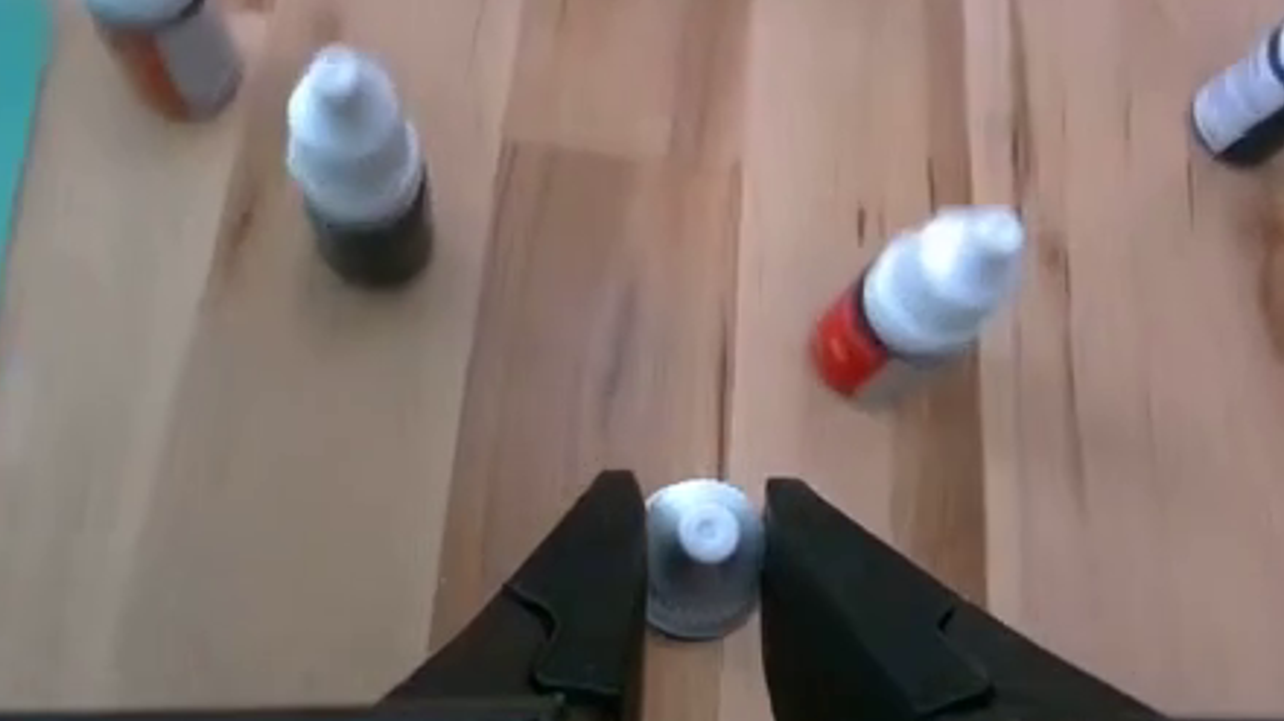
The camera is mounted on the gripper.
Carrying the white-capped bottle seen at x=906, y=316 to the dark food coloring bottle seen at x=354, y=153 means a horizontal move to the left in the frame.
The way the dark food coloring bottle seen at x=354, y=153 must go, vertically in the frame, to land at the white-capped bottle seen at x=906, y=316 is down.
